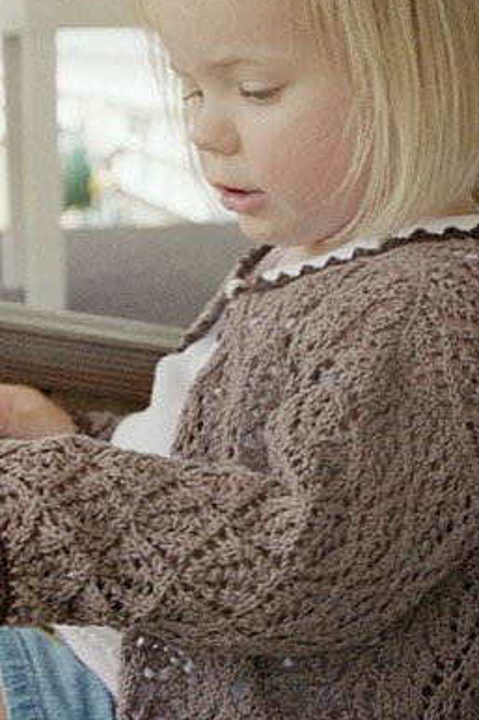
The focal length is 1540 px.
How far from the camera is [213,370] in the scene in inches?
39.6

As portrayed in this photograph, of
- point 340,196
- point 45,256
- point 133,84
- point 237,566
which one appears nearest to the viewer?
point 237,566

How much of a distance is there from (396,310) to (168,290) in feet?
9.03

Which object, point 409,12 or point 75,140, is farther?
point 75,140

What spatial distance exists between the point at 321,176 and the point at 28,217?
2.24 meters

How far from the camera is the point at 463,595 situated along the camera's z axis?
0.94 meters

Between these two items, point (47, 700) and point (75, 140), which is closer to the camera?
point (47, 700)

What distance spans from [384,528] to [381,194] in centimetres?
24

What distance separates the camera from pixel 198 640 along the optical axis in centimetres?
87

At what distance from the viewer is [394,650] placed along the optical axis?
0.93 metres

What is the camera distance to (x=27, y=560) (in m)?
0.84

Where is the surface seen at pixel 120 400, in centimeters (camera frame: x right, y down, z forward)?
(-11, 4, 139)

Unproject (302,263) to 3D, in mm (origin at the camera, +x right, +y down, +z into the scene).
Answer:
(42, -64, 1025)

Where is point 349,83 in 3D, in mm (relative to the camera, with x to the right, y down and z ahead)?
(69, -173, 955)

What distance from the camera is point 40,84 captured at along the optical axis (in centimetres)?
312

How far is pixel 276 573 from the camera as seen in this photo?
2.73 ft

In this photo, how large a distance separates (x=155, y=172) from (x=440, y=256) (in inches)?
203

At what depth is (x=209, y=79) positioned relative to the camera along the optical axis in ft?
3.22

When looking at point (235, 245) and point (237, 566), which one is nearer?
point (237, 566)

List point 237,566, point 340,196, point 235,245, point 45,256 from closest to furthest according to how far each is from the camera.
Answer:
1. point 237,566
2. point 340,196
3. point 45,256
4. point 235,245

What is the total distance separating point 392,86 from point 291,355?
18 cm

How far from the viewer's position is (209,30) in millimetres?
963

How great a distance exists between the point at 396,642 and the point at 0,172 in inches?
317
